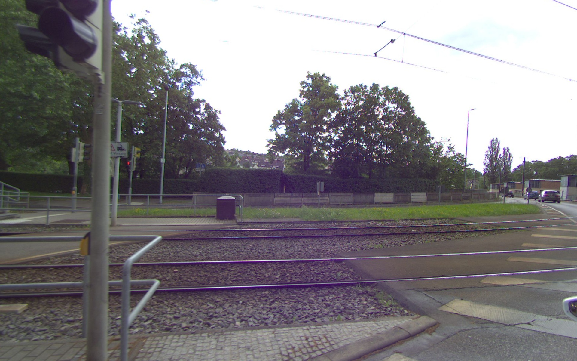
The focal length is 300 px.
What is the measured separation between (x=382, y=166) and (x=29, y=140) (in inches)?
1431

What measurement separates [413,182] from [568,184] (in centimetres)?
6376

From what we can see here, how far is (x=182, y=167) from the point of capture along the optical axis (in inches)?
1127

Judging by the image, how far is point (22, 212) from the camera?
11723mm

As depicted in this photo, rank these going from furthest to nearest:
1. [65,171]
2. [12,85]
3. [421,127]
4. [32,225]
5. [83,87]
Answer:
[65,171] → [421,127] → [12,85] → [32,225] → [83,87]

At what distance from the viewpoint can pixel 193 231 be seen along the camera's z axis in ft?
28.1

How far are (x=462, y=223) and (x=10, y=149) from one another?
154 ft

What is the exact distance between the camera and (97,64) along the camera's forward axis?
2249 mm

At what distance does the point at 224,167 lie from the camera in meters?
24.9

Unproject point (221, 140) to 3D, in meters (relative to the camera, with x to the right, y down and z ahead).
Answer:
(-6.29, -3.67, 26.86)

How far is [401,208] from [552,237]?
6.45m

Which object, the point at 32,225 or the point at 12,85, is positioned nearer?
the point at 32,225

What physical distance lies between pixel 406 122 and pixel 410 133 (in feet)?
3.63

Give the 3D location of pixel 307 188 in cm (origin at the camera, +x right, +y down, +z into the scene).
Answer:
(144, 46, 2590)

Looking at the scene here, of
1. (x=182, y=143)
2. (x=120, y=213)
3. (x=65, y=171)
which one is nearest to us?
(x=120, y=213)

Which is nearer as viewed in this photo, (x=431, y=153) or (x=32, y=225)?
(x=32, y=225)

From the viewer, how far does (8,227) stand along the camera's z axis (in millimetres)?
9316

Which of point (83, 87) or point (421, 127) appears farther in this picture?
point (421, 127)

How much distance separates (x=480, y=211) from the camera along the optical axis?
15.2 m

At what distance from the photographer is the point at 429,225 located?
424 inches

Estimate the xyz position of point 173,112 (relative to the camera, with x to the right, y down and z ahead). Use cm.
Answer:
(-991, -569, 2500)

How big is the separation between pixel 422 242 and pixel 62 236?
904cm

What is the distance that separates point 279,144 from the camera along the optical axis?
1116 inches
